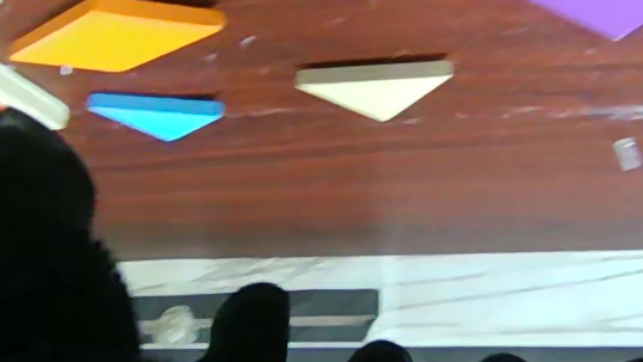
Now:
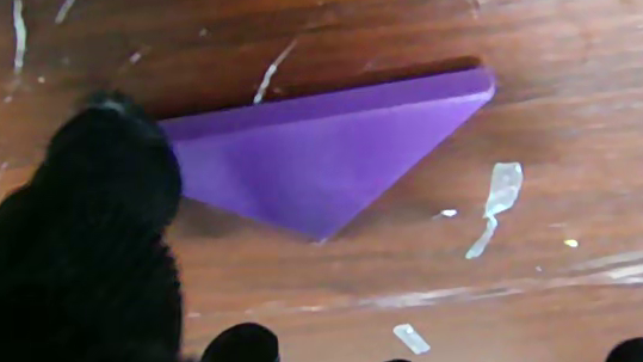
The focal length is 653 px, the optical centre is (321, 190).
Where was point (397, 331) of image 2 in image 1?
[617, 145]
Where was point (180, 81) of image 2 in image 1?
out of view
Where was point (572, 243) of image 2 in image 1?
out of view
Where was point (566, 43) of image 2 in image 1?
out of view
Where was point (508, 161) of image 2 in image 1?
out of view
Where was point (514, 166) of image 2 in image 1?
out of view
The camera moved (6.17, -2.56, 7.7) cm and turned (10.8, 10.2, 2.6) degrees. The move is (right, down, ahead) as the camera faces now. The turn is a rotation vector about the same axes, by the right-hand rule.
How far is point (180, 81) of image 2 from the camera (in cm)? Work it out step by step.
Same point in image 1: out of view, so can't triangulate
Depth by eye ≈ 14.5 cm
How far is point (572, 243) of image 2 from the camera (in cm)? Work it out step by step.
Same point in image 1: out of view, so can't triangulate
Depth by eye ≈ 23.3 cm
